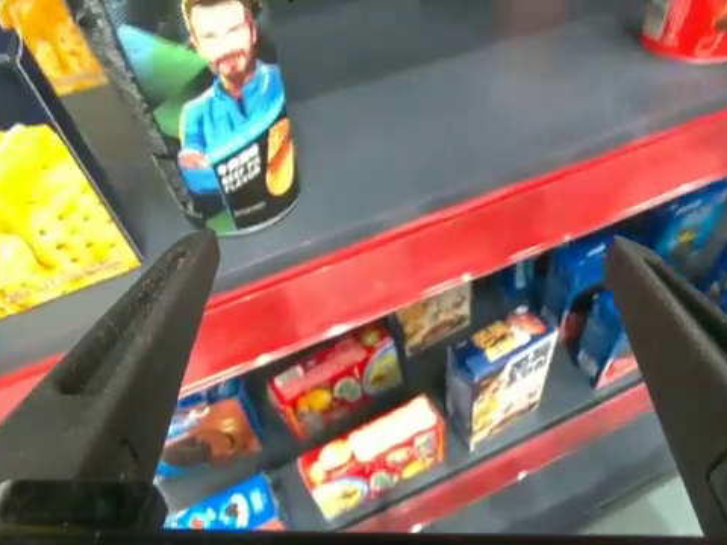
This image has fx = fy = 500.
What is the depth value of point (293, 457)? Around 625 millimetres
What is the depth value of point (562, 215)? Around 292 millimetres
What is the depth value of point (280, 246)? Around 264 millimetres
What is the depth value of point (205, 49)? Around 203 millimetres
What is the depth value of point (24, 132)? Around 206 millimetres
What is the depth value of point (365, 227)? Around 270 millimetres
